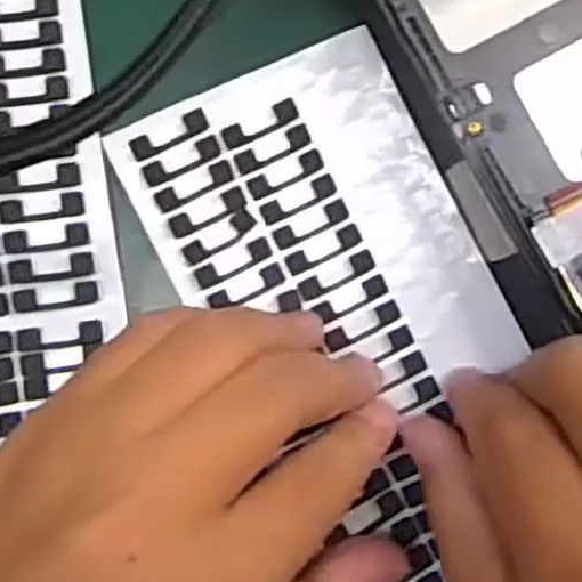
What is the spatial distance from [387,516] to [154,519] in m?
0.077

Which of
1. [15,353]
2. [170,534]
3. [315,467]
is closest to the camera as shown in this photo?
[170,534]

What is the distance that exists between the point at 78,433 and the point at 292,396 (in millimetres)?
41

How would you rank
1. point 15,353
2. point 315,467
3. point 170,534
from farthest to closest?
point 15,353 → point 315,467 → point 170,534

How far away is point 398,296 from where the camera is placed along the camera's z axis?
219mm

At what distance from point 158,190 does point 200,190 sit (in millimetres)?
10

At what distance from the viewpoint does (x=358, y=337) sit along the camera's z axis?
0.716ft

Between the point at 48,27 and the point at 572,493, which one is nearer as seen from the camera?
the point at 572,493

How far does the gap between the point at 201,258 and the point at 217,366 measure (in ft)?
0.175

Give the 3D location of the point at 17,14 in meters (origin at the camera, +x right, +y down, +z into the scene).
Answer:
(-0.066, -0.067, 0.218)

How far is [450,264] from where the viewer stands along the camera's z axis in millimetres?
223

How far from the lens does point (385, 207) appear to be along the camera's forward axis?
0.729 ft

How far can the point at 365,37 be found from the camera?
0.723ft

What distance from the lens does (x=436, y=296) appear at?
22.2cm

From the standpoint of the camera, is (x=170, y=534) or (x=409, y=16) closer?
(x=170, y=534)

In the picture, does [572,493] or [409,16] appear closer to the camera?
[572,493]

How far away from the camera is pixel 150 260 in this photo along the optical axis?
21.7 cm

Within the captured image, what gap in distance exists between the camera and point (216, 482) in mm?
160

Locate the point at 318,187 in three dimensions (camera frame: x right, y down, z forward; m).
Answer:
(0.007, -0.025, 0.220)

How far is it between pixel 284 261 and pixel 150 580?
89 mm

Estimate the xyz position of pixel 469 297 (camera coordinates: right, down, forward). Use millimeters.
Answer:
(45, 2, 222)

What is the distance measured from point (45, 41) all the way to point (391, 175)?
90 mm

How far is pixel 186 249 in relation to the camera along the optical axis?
217mm
